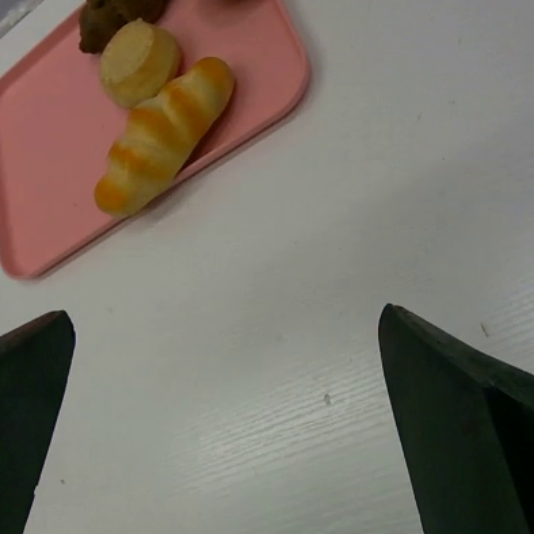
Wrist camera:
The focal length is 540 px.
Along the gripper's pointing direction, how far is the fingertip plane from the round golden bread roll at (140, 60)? 27 cm
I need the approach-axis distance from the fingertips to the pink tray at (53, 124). 31 cm
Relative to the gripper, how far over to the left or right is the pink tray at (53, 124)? left 16 cm
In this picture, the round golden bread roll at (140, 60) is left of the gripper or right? left
